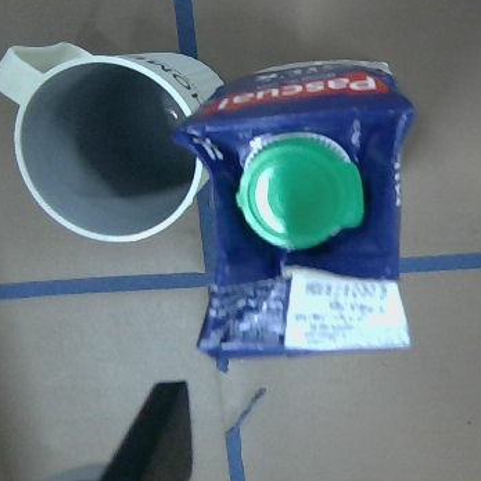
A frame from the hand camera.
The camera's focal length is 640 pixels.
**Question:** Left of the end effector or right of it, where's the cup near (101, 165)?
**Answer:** left

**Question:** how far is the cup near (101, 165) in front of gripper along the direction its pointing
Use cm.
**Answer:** 18.5 cm

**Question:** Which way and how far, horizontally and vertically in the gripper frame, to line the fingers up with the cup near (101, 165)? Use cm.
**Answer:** 13.5 cm left; 3.4 cm up

